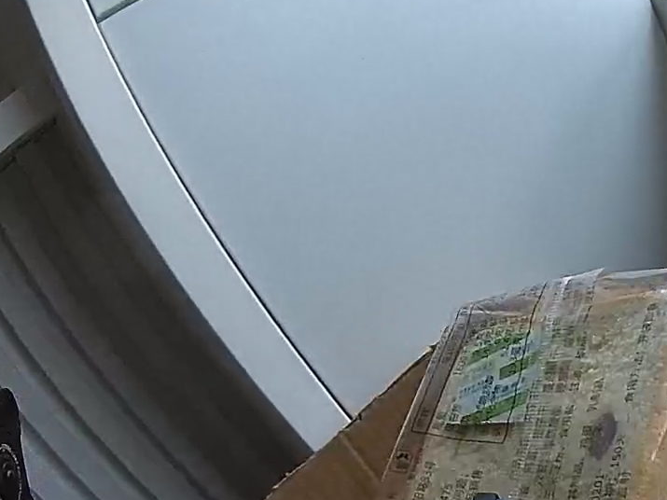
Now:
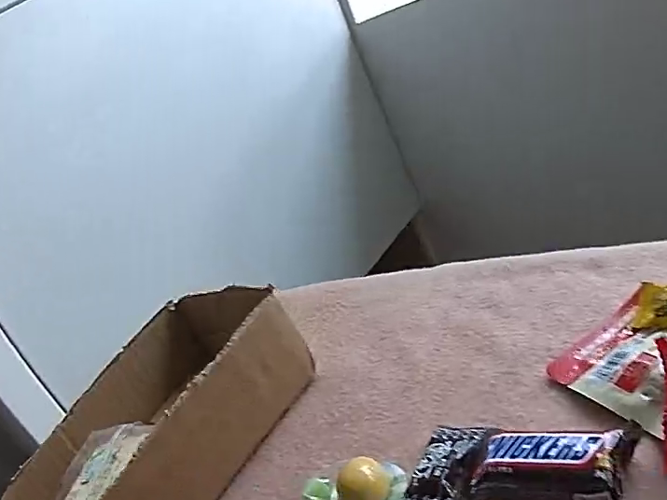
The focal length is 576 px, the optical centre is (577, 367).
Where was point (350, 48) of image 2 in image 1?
[653, 23]
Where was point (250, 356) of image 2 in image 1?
hidden
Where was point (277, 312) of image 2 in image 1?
out of view
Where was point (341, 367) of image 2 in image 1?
out of view
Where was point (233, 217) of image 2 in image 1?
[542, 199]
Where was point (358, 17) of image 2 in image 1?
out of view
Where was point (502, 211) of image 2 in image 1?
out of view
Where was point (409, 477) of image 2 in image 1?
out of view
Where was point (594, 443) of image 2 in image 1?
out of view
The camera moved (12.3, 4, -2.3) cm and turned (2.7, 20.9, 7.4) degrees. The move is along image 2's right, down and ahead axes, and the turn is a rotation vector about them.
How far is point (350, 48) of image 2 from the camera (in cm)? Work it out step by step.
In image 1: (653, 23)
Lens distortion: too large to triangulate
Estimated depth ≈ 68.2 cm
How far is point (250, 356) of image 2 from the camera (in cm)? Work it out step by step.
In image 1: hidden, so can't triangulate
Estimated depth ≈ 29.1 cm
